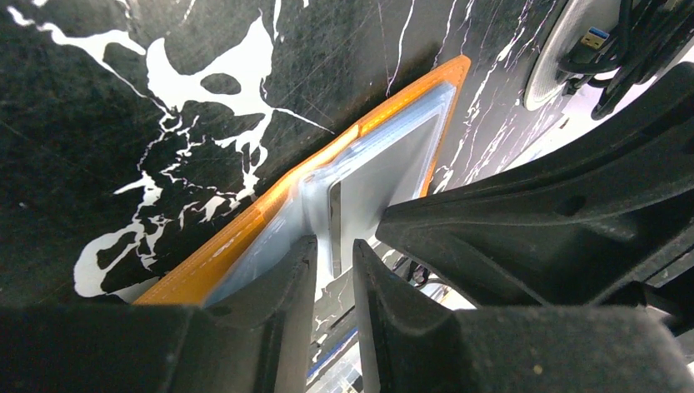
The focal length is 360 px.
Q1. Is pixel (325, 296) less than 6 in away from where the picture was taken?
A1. no

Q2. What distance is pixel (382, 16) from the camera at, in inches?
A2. About 3.9 in from the camera.

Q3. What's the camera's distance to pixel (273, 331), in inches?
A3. Pixel (273, 331) sits about 2.4 in away.

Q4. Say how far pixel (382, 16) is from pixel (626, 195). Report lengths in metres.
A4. approx 0.084 m

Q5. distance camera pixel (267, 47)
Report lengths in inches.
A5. The depth is 3.1 in.

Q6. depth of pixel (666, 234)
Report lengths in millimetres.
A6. I'd say 100 mm.

